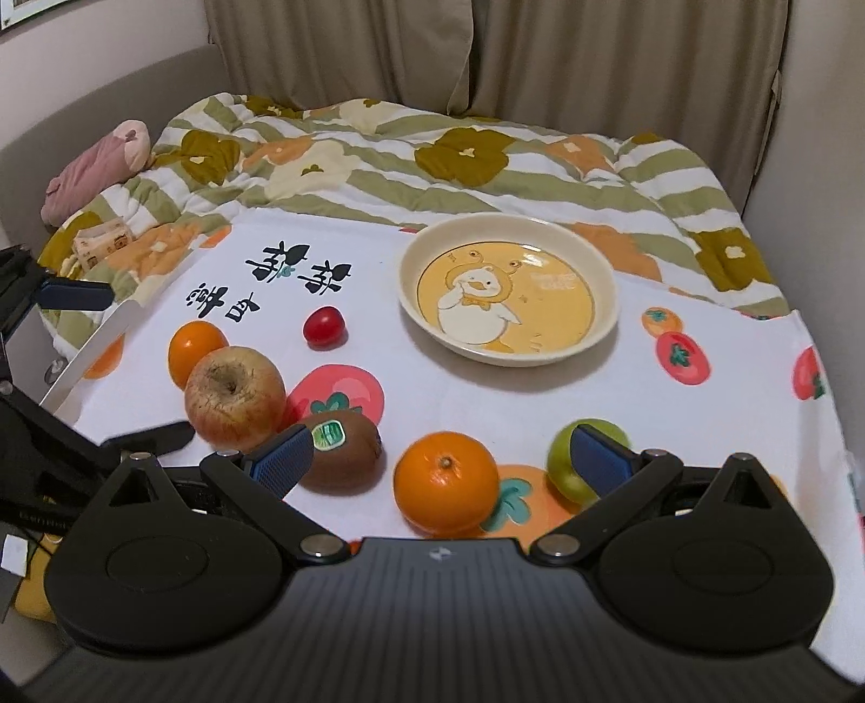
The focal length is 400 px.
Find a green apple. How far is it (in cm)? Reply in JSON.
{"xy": [557, 469], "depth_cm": 22.6}
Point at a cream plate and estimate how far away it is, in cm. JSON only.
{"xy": [503, 289], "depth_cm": 36.6}
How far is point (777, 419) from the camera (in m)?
0.262
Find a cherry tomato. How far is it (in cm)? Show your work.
Location: (325, 325)
Endpoints: (315, 310), (332, 344)
Span in pixels = √((332 − 315)² + (344 − 310)²) = 38 px
Actual span ≈ 3.1 cm
Depth = focal length × actual span ÷ span in pixels = 400 × 3.1 ÷ 38 = 32.6 cm
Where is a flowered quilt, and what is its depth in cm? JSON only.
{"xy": [644, 198], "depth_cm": 77.4}
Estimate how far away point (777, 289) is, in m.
0.573
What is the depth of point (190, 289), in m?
0.381
